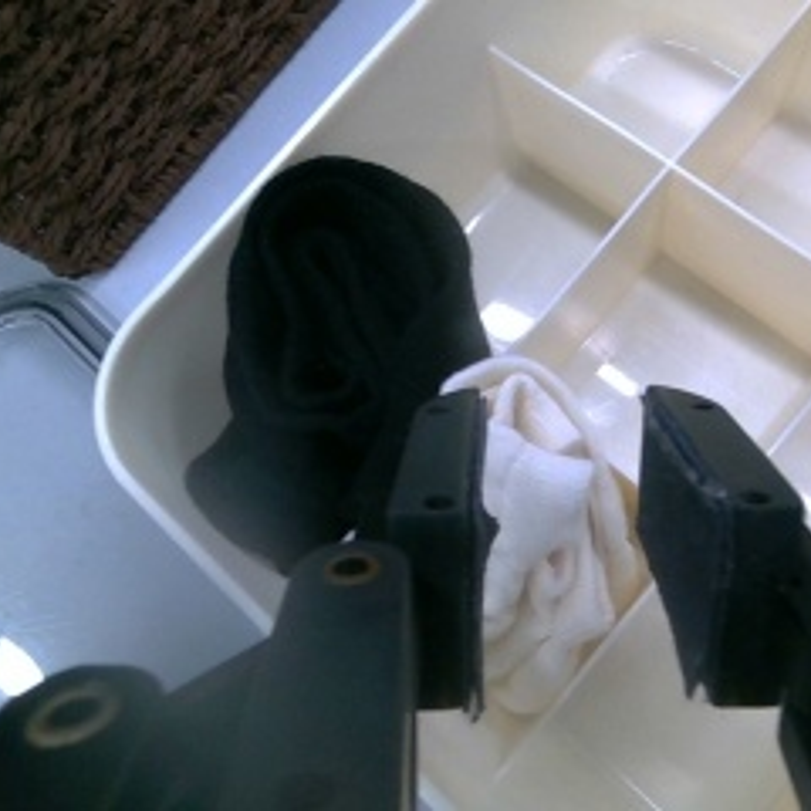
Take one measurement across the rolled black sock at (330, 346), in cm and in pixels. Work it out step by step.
Physical size ≈ 8.2 cm
Edge pixels: (224, 527), (424, 186)
Size in the image = √((424 - 224)² + (527 - 186)²) = 395 px
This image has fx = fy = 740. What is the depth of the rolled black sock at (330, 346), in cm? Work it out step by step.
Depth = focal length · physical size / size in the image = 740 · 8.2 / 395 = 15.4 cm
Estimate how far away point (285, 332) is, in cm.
15.2
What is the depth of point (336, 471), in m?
0.155
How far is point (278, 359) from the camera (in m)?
0.152
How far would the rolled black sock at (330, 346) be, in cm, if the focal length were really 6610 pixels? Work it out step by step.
Depth = focal length · physical size / size in the image = 6610 · 8.2 / 395 = 137.2 cm
